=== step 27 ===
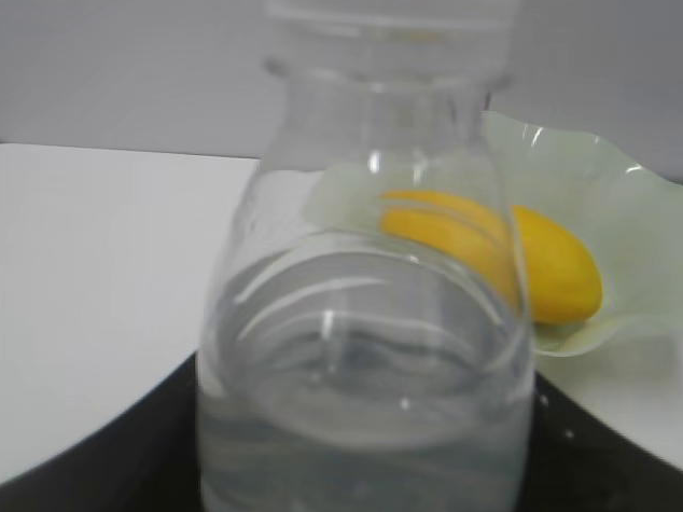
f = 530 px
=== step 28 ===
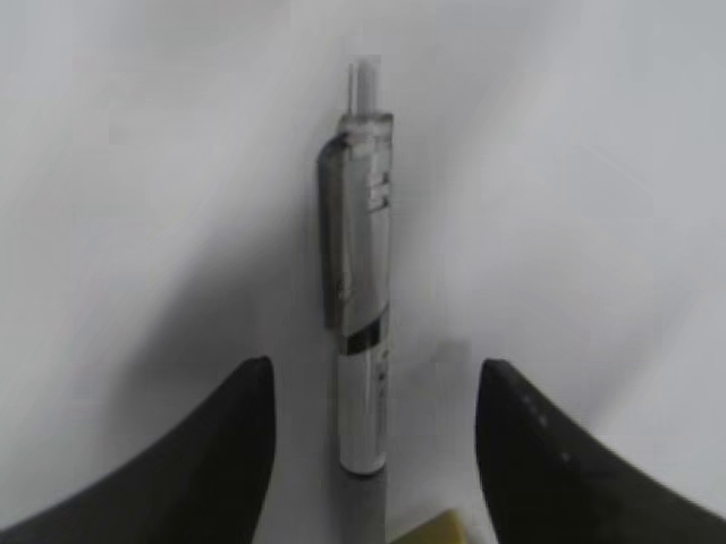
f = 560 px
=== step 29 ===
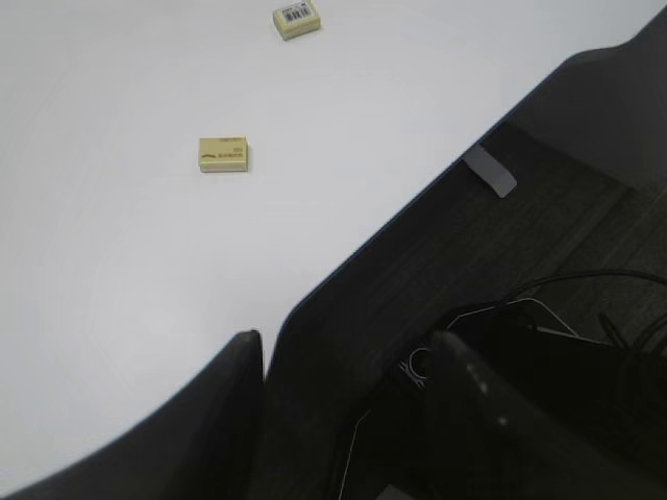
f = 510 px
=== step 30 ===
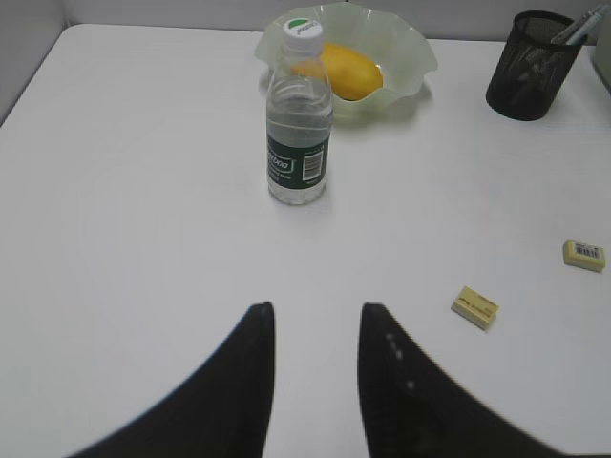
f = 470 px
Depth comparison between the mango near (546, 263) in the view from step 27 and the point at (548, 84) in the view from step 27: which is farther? It's the point at (548, 84) in the view from step 27.
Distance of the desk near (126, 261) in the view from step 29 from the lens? It's roughly 325mm from the lens.
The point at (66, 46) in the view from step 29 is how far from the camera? The depth is 382mm.
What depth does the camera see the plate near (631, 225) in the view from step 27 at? Its depth is about 319mm.
